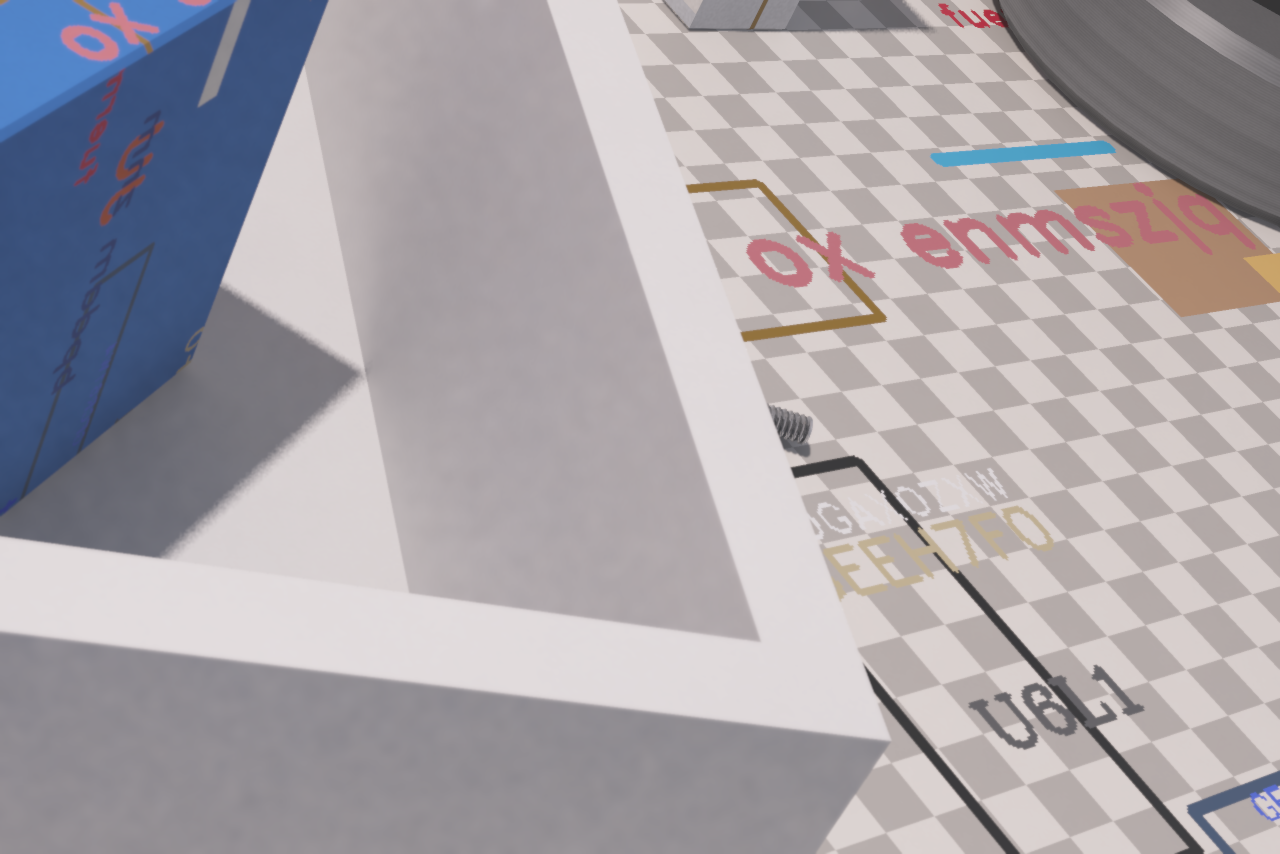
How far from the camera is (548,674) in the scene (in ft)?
0.753

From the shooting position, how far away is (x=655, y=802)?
0.790 ft

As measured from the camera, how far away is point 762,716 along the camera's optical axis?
23.7 cm

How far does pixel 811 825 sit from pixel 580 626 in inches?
1.31

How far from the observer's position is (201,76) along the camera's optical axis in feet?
0.968

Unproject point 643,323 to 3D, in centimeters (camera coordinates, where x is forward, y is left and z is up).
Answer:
(28.4, 0.0, 1.2)

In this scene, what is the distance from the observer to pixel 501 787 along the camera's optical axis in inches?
9.22

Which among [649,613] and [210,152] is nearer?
[649,613]

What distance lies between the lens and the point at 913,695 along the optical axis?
373mm

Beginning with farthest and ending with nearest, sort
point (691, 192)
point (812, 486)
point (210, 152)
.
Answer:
1. point (691, 192)
2. point (812, 486)
3. point (210, 152)

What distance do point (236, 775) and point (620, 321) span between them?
0.280ft

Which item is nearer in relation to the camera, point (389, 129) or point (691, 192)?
point (389, 129)

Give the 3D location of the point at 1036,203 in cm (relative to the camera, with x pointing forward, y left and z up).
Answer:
(51.1, -8.2, 4.6)

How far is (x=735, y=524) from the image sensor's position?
25.8cm

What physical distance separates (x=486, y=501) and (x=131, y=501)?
50 millimetres

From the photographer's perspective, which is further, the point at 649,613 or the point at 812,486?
the point at 812,486

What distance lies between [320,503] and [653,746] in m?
0.123

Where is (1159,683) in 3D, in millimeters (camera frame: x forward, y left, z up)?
(401, -84, -41)

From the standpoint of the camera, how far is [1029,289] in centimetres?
48.3

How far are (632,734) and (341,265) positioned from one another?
17.5 cm

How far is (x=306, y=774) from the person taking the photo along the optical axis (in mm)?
227

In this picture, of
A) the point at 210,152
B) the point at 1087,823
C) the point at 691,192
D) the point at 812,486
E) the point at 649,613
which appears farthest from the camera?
the point at 691,192

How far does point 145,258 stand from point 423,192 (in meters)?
0.059
